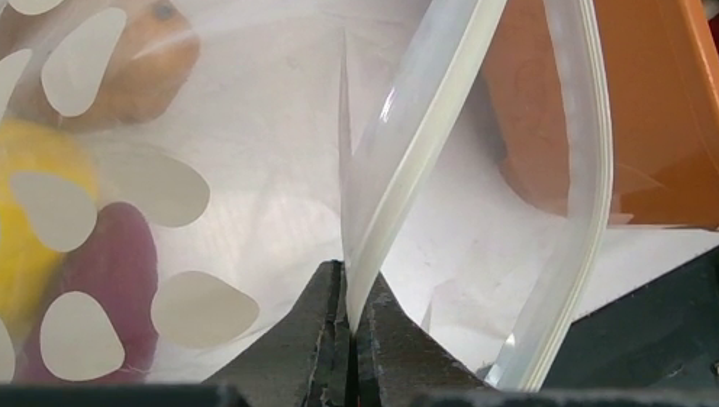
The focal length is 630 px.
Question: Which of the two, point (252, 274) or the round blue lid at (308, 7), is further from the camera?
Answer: I don't see any round blue lid in this image.

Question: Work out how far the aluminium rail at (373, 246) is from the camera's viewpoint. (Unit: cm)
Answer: The camera can't see the aluminium rail from here.

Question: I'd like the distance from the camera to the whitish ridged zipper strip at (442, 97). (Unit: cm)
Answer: Roughly 12.2 cm.

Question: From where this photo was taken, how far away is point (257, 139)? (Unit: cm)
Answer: I'd estimate 31.5 cm.

